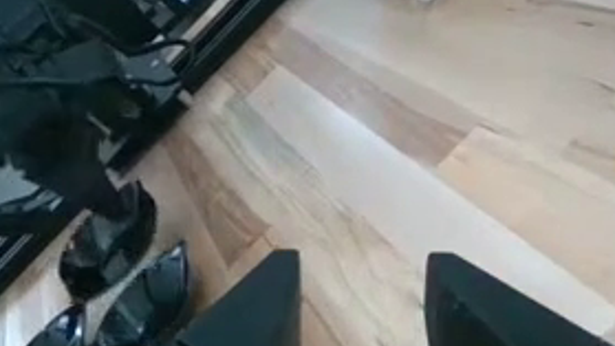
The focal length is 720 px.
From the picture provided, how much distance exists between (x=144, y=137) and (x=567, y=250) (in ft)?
1.650

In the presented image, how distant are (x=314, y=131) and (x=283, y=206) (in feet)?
0.215

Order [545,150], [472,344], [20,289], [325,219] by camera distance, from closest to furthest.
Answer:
[472,344], [545,150], [325,219], [20,289]

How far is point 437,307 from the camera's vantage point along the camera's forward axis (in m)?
0.100

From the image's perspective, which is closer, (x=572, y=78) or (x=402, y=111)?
(x=572, y=78)

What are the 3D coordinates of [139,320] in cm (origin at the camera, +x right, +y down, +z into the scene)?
(-11.0, 9.6, 46.7)

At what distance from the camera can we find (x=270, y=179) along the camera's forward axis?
1.693 ft

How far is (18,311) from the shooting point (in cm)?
66.7

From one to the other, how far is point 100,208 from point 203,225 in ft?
0.288

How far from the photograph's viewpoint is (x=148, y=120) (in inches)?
28.36

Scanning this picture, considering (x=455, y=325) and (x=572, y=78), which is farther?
(x=572, y=78)

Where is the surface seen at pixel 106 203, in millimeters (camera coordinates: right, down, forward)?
(-158, 24, 559)

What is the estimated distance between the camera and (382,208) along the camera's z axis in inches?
16.24

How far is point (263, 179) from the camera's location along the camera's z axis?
521 mm

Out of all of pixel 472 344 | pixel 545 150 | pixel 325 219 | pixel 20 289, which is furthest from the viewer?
pixel 20 289

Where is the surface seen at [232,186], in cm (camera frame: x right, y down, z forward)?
(-5.7, 1.0, 54.6)

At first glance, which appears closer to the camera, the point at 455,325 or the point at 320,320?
the point at 455,325

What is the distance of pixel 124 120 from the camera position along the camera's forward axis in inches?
28.03

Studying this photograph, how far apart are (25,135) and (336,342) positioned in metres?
0.279

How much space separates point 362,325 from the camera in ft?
1.192

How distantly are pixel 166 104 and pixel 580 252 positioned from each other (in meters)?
0.496

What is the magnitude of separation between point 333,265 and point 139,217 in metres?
0.212

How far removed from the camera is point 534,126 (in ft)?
1.223
